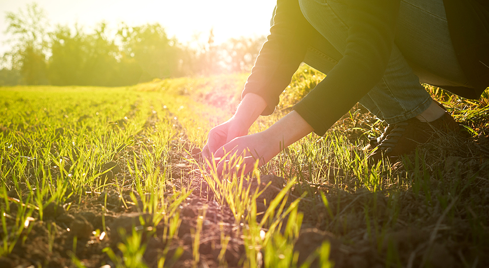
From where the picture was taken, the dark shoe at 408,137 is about 74 centimetres away.
